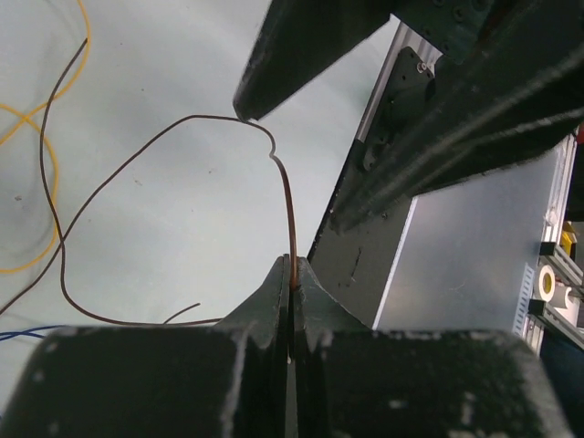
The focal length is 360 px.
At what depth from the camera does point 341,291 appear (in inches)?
16.11

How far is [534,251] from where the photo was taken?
0.692 meters

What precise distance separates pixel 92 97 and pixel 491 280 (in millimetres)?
619

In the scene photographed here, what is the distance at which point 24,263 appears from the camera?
9.87 inches

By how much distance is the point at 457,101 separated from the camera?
0.285ft

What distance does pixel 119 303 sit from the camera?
0.284 metres

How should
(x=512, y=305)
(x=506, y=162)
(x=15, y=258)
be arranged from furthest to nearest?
(x=512, y=305) → (x=15, y=258) → (x=506, y=162)

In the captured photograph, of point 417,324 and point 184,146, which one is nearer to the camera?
point 184,146

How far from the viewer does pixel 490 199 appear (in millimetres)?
604

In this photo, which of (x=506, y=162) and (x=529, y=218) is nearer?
(x=506, y=162)

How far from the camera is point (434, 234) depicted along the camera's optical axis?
514 millimetres

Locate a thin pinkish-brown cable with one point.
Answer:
(161,133)

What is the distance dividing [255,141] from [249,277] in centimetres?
13.6

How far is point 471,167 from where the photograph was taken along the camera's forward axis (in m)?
0.119

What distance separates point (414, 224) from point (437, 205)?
61 millimetres

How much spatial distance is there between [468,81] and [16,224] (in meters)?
0.292

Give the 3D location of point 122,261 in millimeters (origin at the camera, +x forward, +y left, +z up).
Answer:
(287, 139, -32)

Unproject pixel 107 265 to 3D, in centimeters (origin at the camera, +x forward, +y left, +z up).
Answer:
(28.0, 14.9, -3.4)
